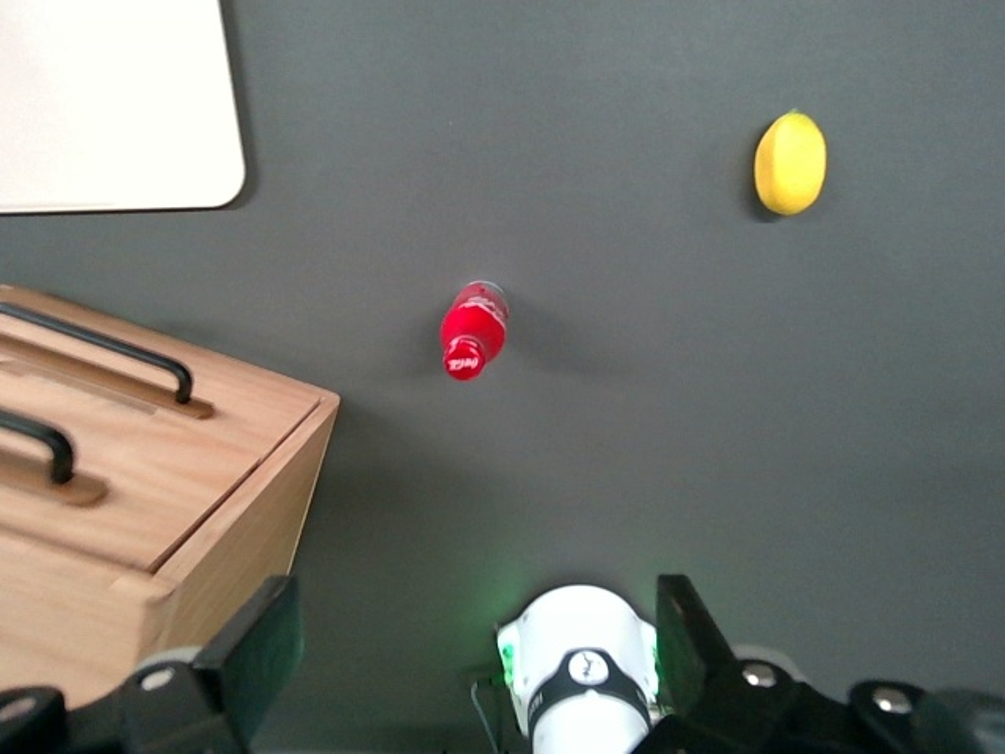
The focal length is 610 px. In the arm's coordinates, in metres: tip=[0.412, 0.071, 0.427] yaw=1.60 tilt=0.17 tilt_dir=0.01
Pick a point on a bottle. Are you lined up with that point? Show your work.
Bottle: pixel (473, 330)
Going straight down, the gripper lands at: (500, 315)
Gap right in the picture ~ -0.019 m
Gap up in the picture ~ 0.001 m
Picture right, in the arm's axes = (cos(yaw), sin(yaw)) = (cos(1.60), sin(1.60)) = (-0.029, 1.000)
Picture up, in the arm's axes = (-sin(yaw), cos(yaw)) = (-1.000, -0.029)
Move = gap right * picture right + gap up * picture up = -0.019 * (-0.029, 1.000) + 0.001 * (-1.000, -0.029) = (0.000, -0.019) m
Goal = tip + move = (0.412, 0.071) + (0.000, -0.019) = (0.412, 0.052) m
Distance to move = sqrt(0.000**2 + (-0.019)**2) = 0.019 m
Lined up (within 0.02 m)? 0.019 < 0.02, so yes
